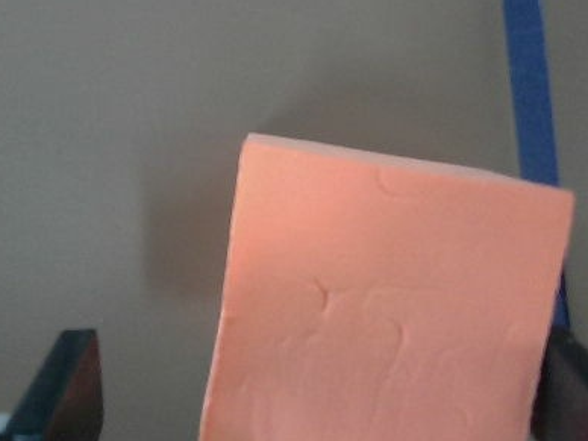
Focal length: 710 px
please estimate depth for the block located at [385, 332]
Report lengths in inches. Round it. 5 in
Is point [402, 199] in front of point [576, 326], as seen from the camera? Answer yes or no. Yes
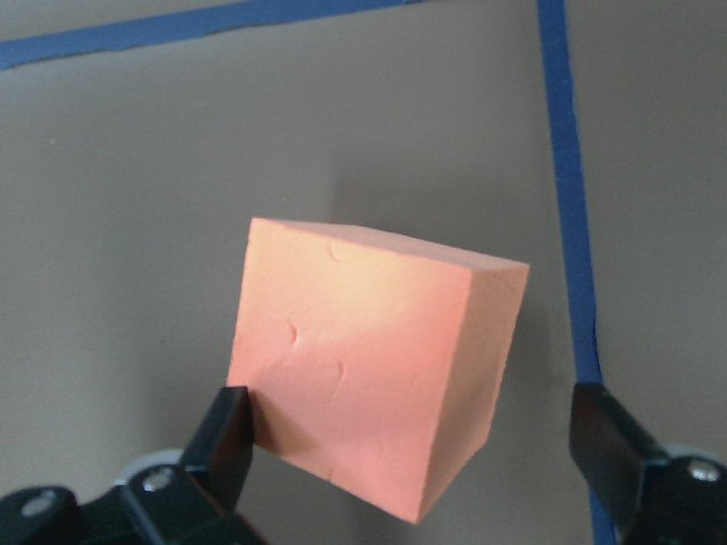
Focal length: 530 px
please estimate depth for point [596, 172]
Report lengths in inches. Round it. 8 in
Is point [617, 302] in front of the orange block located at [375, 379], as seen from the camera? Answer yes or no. No
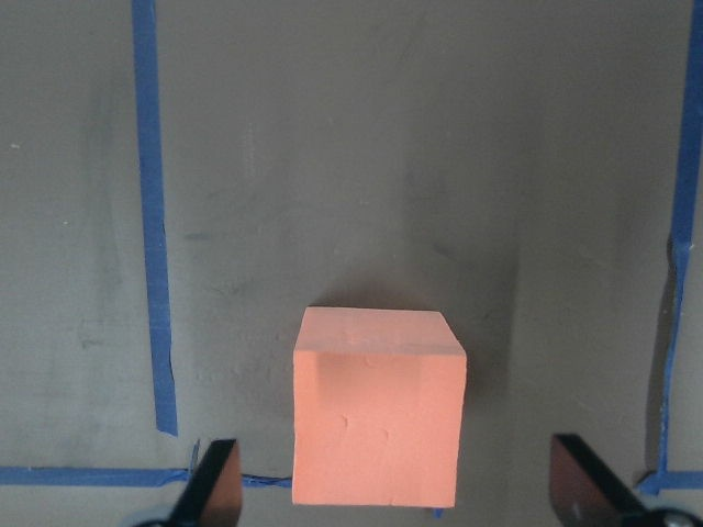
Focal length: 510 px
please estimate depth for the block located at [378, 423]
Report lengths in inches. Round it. 7 in
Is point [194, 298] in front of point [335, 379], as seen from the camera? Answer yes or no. No
